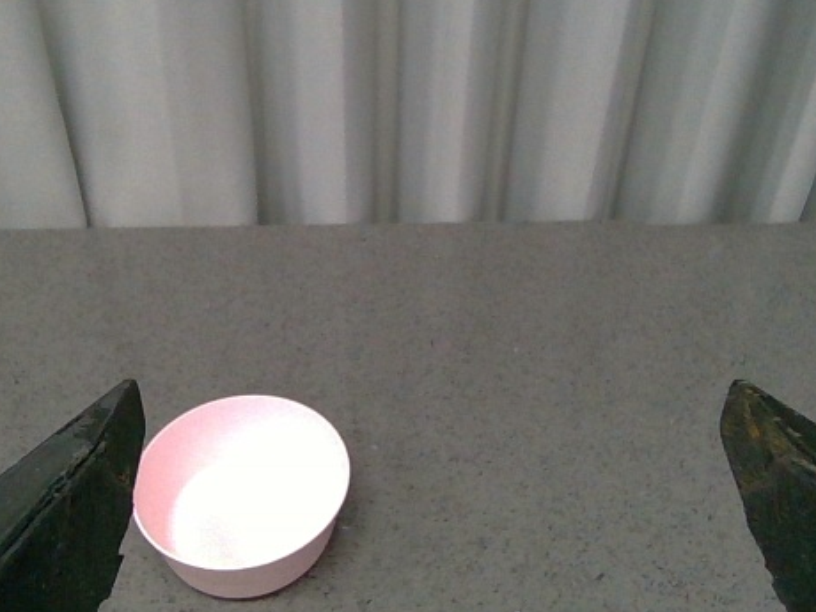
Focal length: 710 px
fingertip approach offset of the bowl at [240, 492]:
0.22 m
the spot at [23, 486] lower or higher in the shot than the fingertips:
lower
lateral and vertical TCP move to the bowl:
left: 0.08 m, down: 0.29 m
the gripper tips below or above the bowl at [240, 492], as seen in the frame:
above
